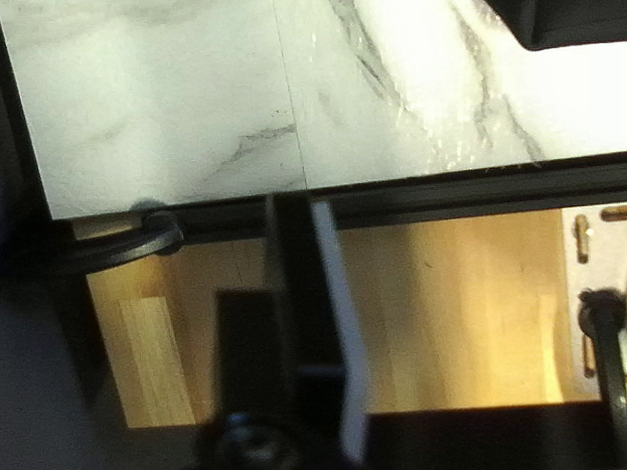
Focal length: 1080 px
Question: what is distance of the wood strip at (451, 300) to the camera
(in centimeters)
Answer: Close to 65.6 centimeters.

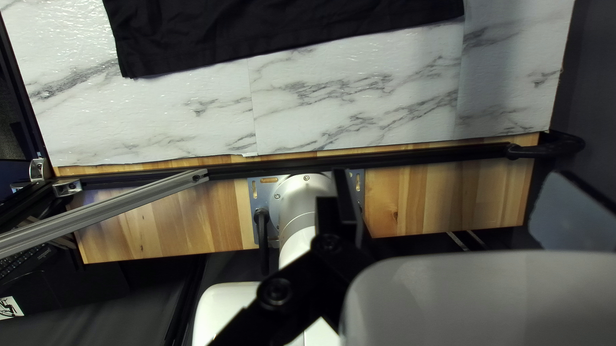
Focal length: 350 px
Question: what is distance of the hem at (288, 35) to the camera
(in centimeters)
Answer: Close to 47.3 centimeters.

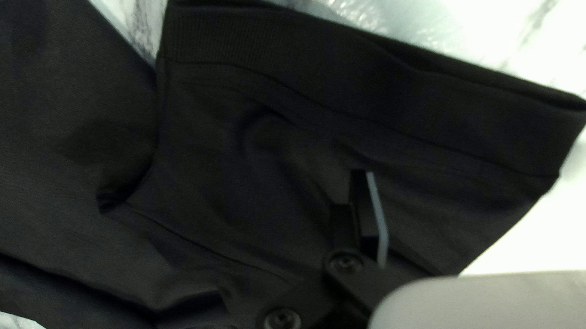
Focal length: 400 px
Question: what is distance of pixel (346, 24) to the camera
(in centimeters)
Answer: Close to 14.6 centimeters.

